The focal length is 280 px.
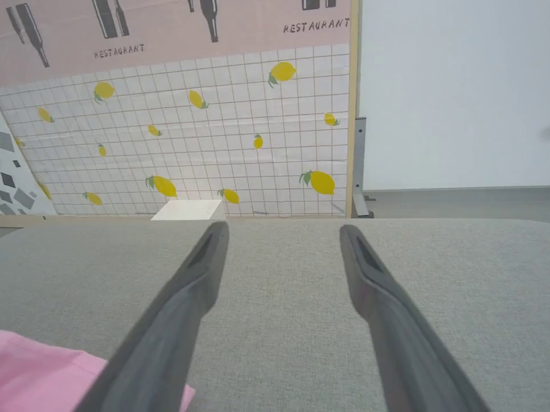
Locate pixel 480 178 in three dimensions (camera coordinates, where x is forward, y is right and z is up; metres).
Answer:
(0.963, 0.707, 0.093)

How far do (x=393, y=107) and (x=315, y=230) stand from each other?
66.9 cm

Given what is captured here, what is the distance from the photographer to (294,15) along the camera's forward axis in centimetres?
67.6

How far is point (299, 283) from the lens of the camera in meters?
0.33

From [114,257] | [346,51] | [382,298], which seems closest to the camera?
[382,298]

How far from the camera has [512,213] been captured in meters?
0.91

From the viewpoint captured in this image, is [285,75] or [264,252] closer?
[264,252]

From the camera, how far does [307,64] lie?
2.377 feet

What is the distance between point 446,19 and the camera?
758mm

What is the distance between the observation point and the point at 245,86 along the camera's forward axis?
0.78m

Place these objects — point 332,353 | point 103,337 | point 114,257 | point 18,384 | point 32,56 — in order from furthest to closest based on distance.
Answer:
point 32,56 → point 114,257 → point 103,337 → point 332,353 → point 18,384

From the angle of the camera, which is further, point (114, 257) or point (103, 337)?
point (114, 257)

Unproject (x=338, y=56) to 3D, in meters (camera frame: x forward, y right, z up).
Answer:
(0.704, 0.158, 0.374)

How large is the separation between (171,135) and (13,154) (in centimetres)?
67.4

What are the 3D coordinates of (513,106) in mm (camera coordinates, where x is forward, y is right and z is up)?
(836, 719, 302)

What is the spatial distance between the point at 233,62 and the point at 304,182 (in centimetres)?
39.9

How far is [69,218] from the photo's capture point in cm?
112.6

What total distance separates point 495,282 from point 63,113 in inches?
46.46

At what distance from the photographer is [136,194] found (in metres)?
1.03

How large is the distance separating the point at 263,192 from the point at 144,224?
1.604 feet

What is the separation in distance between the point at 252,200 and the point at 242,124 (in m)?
0.26

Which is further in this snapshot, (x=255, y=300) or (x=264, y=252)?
(x=264, y=252)

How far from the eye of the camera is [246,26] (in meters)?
0.70
